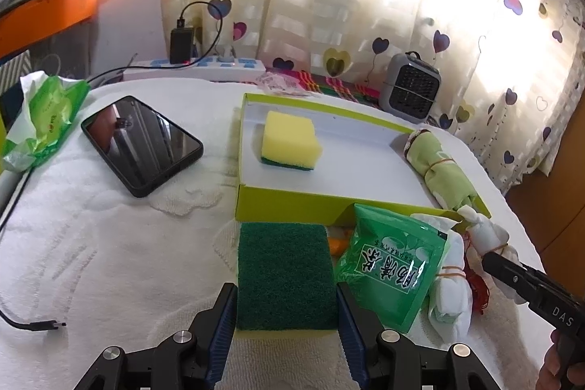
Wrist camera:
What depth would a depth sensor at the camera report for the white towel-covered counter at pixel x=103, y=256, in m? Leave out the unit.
0.134

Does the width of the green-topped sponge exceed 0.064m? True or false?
False.

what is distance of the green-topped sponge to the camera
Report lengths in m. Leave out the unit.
0.112

